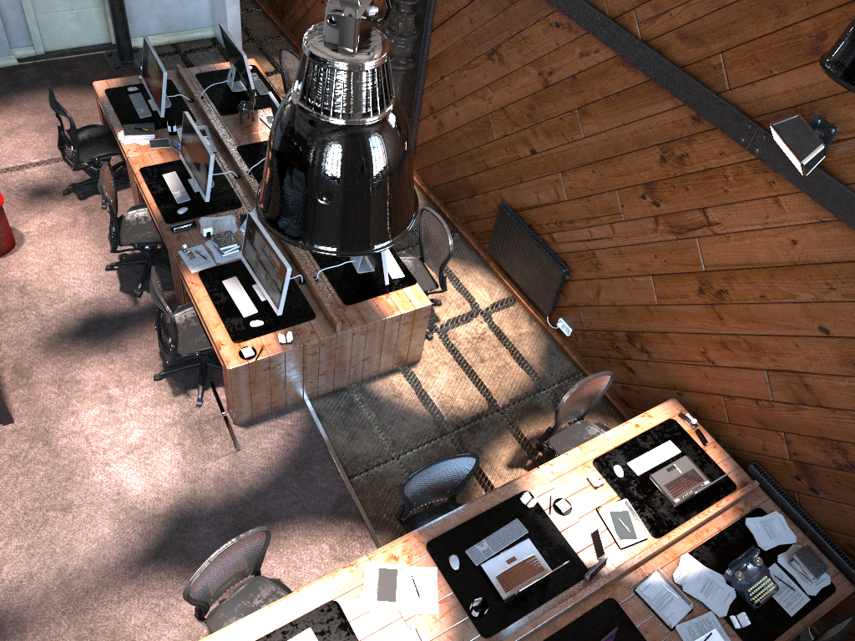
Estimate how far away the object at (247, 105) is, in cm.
743.9
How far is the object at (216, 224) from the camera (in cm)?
644.8
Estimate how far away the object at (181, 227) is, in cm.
636.1
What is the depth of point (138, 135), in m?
7.088
